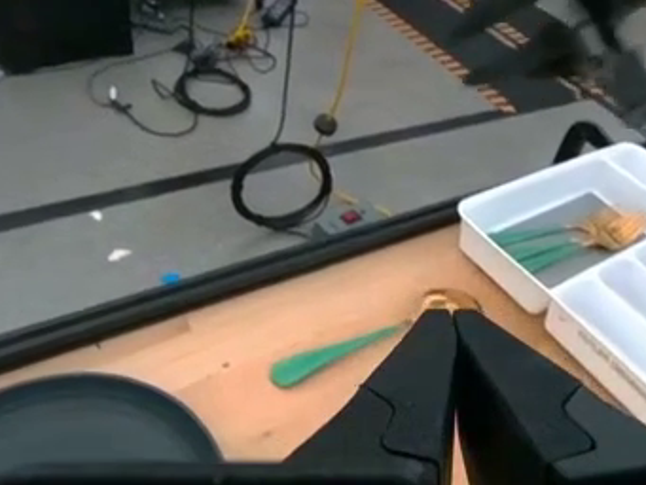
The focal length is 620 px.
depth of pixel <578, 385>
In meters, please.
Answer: 0.07
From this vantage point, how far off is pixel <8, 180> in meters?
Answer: 1.89
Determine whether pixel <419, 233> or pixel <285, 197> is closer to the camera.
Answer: pixel <419, 233>
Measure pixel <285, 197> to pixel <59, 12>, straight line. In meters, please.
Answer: 1.09
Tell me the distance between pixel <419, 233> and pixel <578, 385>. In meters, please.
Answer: 0.54
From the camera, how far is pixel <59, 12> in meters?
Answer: 2.24
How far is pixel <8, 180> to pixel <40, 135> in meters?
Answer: 0.23
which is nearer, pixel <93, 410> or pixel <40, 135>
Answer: pixel <93, 410>
